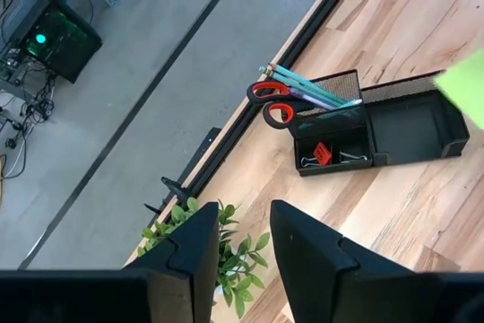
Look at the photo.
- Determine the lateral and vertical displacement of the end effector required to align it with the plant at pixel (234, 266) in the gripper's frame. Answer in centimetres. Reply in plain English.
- It's 0.7 centimetres to the right and 17.9 centimetres down.
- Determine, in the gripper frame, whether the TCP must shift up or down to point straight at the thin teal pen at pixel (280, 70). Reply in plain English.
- The gripper should go up.
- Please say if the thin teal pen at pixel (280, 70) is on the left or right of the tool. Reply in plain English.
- My answer: right.
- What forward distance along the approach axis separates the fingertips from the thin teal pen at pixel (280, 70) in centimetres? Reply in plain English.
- Around 28.6 centimetres to go.
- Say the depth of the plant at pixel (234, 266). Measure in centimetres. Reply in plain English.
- Maybe 34.9 centimetres.
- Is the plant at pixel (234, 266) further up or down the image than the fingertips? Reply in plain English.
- The plant at pixel (234, 266) is further down in the image.
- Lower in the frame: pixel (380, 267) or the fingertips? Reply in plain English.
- Pixel (380, 267) is lower in the frame.
